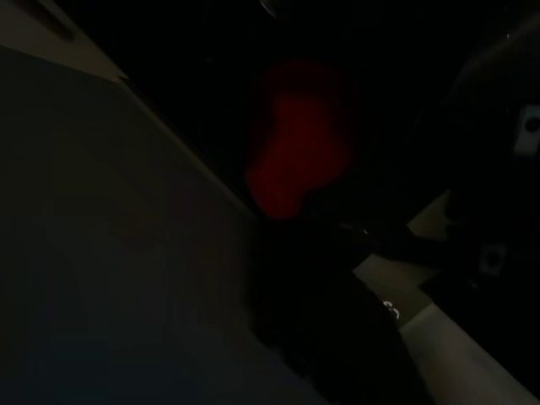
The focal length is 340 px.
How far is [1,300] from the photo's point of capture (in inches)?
7.57
